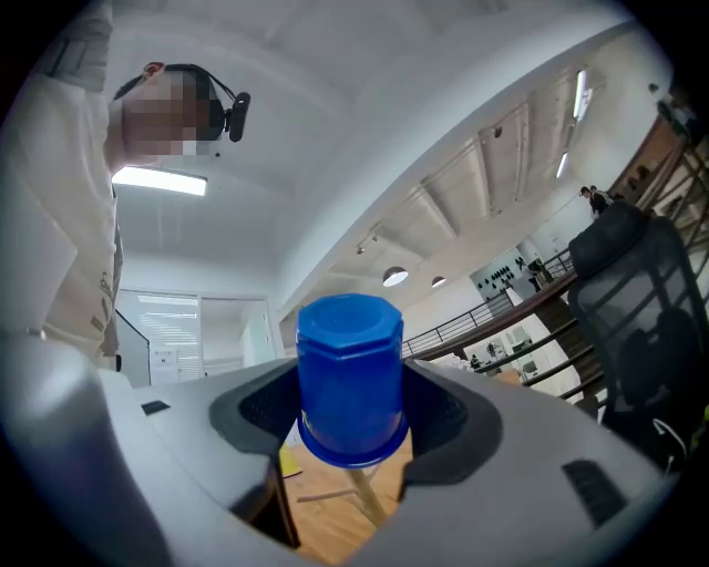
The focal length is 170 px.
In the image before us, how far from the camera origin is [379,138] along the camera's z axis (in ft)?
4.426

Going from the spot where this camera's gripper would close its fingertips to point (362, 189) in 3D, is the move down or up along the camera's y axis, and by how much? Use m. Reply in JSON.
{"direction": "up", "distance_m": 0.886}

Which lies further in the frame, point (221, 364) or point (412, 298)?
point (412, 298)

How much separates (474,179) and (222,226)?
18.938 ft

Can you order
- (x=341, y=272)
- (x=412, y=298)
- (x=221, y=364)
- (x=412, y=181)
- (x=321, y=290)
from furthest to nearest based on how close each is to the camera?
(x=412, y=298), (x=321, y=290), (x=341, y=272), (x=221, y=364), (x=412, y=181)

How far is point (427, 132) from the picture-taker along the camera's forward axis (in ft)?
3.302

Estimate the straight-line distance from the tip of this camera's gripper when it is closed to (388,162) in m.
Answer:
1.592

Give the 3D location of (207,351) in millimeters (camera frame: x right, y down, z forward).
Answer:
(-1832, 887, 1561)

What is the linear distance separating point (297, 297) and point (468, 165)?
178.76 inches

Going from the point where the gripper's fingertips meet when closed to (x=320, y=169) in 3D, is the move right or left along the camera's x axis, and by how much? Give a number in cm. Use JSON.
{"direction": "left", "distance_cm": 48.0}

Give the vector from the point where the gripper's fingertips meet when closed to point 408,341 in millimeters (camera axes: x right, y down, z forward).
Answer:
(2280, 2675, 6832)

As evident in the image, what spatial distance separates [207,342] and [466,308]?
7.313 meters

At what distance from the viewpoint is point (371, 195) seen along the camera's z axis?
135.5cm

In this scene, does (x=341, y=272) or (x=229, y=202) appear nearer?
(x=229, y=202)

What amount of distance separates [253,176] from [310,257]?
5.051 ft

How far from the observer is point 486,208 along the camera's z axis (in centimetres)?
446.8

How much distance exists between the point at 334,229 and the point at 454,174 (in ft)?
11.561

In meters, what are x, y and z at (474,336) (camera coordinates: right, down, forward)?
(0.662, 0.316, 0.798)

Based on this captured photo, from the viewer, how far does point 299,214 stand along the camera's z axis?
2.296 meters

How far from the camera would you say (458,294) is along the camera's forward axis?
234.90 inches

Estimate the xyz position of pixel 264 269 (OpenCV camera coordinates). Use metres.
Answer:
(-1.607, -0.176, 2.695)

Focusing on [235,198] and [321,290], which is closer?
[235,198]

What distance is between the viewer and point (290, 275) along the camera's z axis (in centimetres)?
229.7

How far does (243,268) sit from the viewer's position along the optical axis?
95.87 inches

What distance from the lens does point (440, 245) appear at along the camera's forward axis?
6.003 meters

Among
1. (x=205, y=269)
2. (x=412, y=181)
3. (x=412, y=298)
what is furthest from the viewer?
(x=412, y=298)

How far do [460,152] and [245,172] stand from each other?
3.613 metres
